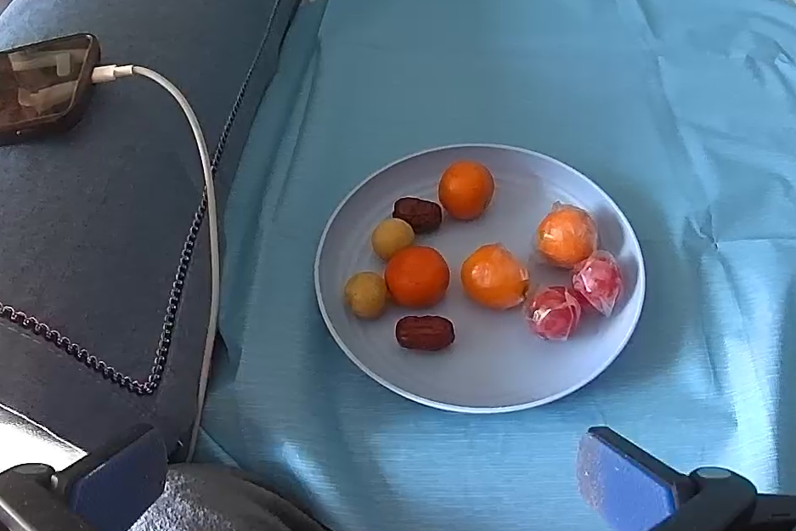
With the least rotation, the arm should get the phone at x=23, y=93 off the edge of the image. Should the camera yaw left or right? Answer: Right
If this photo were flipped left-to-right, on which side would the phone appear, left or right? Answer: Right
